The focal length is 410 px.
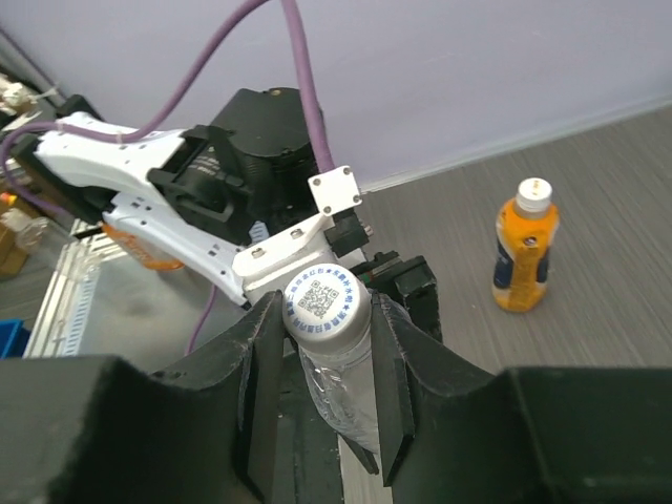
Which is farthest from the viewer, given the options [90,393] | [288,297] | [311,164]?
[311,164]

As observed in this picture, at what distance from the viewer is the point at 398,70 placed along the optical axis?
2.139 feet

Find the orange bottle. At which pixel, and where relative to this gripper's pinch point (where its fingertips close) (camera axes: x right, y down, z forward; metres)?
(524,257), offset (0.206, -0.011, 0.295)

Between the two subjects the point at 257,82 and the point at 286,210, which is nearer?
the point at 286,210

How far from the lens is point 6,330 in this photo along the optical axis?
4.434ft

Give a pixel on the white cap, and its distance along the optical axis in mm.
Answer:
[322,300], 135 mm

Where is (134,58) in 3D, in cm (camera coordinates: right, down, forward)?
(-29.5, -28.1, 59.2)

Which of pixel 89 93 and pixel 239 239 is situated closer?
pixel 239 239

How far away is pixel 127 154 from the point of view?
34.2cm

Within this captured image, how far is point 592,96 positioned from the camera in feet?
2.381

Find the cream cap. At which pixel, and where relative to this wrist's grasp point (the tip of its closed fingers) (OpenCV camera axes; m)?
[536,191], offset (0.194, -0.076, 0.245)

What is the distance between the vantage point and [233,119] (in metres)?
0.236

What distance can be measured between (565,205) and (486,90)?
236 mm

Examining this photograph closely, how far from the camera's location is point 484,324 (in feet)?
1.831

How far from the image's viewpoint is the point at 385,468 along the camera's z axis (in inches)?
4.23

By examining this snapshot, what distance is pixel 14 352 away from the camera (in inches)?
50.89

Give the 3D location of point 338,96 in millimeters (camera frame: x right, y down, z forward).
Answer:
(2, -257, 678)

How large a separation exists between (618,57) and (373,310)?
779 millimetres

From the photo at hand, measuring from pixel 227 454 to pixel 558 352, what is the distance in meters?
0.543

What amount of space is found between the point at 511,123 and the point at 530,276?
0.398 meters
